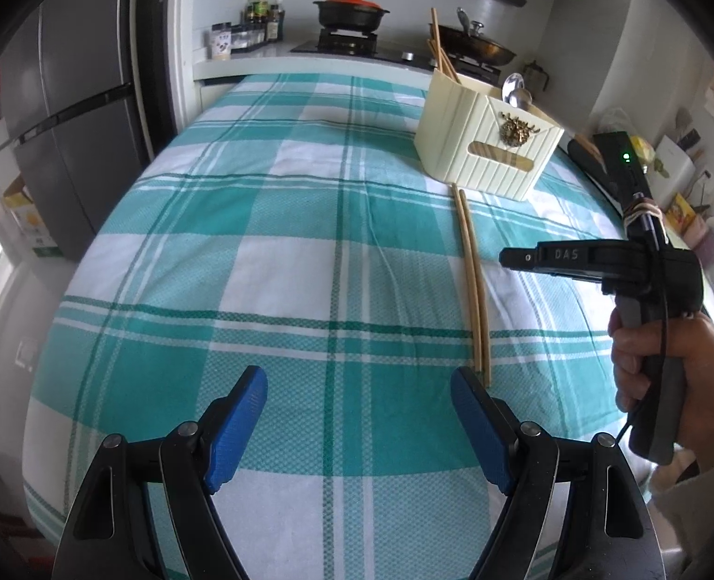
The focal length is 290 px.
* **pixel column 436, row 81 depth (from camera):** 282mm
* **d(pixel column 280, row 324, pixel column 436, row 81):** 336mm
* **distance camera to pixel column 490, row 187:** 324mm
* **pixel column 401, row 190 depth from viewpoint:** 297mm
